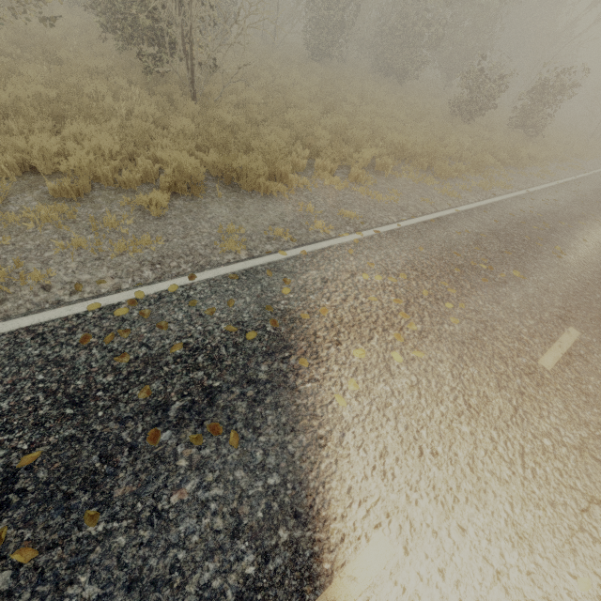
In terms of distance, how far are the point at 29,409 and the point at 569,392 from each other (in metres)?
6.19

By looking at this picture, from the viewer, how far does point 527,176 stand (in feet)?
40.7

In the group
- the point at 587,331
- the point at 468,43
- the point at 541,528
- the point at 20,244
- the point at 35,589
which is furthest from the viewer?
the point at 468,43

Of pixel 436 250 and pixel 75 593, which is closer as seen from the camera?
pixel 75 593

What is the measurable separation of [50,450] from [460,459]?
3.75 meters

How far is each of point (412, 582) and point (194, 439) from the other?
2064 millimetres

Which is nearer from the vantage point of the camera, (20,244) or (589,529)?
(589,529)

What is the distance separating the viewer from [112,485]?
2.35m

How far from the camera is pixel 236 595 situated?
2062 millimetres

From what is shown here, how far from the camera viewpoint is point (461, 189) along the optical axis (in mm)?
9695

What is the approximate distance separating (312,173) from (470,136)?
433 inches

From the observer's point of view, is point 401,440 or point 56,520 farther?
point 401,440

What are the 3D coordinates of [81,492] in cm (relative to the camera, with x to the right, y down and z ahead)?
(-166, 146, 228)

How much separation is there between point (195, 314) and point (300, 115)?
10055 millimetres

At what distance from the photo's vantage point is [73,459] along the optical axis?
95.2 inches

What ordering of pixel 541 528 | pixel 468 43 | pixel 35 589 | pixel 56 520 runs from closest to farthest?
pixel 35 589, pixel 56 520, pixel 541 528, pixel 468 43

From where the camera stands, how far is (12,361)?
290 cm

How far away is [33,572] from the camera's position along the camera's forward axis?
1946 millimetres

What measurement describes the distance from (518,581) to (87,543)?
132 inches

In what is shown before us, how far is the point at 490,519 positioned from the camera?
9.02 ft

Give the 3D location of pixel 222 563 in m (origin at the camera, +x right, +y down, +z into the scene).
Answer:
(-0.56, 1.89, 2.16)

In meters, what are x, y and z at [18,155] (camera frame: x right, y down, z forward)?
(-5.16, -2.65, 5.50)

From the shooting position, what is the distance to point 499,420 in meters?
3.51
